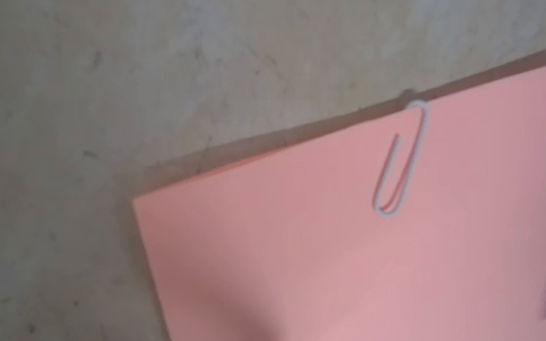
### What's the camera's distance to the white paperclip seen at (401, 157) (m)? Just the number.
0.100

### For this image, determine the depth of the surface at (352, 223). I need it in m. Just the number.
0.099

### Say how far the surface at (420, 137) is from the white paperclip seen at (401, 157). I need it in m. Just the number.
0.007

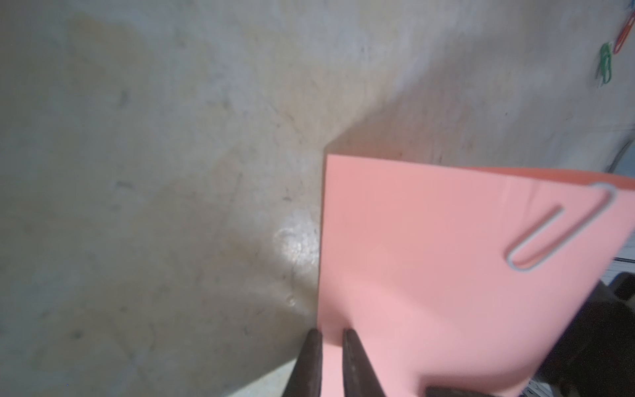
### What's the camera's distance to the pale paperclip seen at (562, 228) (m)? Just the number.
0.082

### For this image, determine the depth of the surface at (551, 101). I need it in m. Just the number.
0.130

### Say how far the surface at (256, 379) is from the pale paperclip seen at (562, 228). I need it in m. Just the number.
0.125

